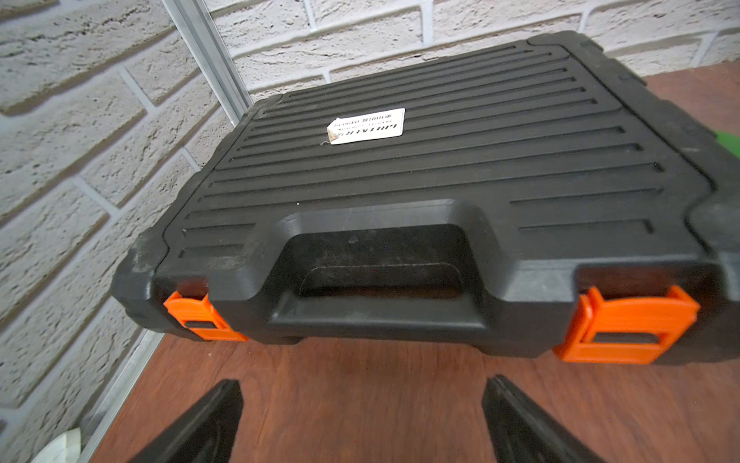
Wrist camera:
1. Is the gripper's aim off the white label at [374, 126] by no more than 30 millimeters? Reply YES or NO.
NO
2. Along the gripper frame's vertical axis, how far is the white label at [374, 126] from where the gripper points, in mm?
Up 67 millimeters.
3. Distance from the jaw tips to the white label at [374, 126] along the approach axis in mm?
Approx. 161 millimeters.
